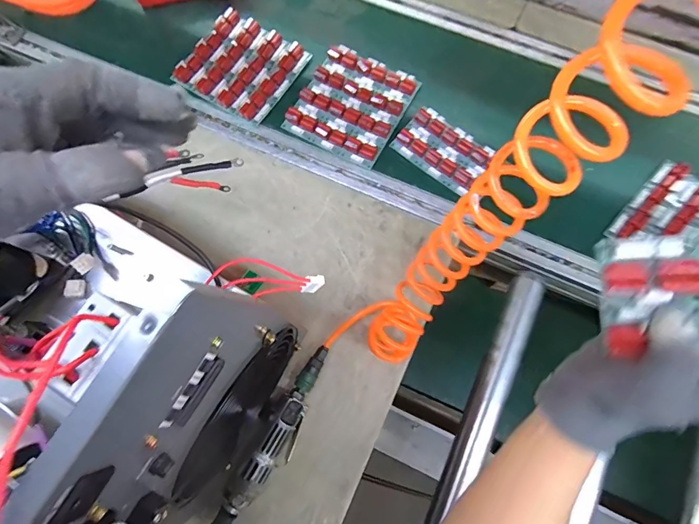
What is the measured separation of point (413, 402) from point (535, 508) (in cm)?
86.0

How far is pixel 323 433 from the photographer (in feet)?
1.786

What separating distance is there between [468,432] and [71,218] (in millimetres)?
539

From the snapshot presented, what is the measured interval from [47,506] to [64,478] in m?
0.014

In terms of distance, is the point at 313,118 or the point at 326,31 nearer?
the point at 313,118

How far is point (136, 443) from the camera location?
0.234 m

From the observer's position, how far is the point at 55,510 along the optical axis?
18.7cm

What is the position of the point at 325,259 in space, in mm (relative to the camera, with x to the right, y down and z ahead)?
(-36, -4, 602)

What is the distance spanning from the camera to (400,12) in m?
0.718

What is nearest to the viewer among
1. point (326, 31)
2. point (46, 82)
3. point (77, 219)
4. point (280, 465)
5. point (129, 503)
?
point (46, 82)

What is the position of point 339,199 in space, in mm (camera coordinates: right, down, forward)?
(-16, -97, 623)

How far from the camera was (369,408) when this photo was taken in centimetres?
54.9

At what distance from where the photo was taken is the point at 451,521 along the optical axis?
1.068 ft

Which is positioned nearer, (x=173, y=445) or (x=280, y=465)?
(x=173, y=445)

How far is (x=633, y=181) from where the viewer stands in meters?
0.628

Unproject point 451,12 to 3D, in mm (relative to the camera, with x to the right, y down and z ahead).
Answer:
(181, -443, 713)

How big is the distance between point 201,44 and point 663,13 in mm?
656

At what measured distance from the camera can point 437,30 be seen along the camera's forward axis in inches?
28.27

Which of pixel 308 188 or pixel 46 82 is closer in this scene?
pixel 46 82

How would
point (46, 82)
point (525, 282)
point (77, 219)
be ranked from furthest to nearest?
point (525, 282) → point (77, 219) → point (46, 82)

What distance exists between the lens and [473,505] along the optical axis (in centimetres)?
31.8

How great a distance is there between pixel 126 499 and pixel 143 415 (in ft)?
0.279

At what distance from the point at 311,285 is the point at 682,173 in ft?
1.987
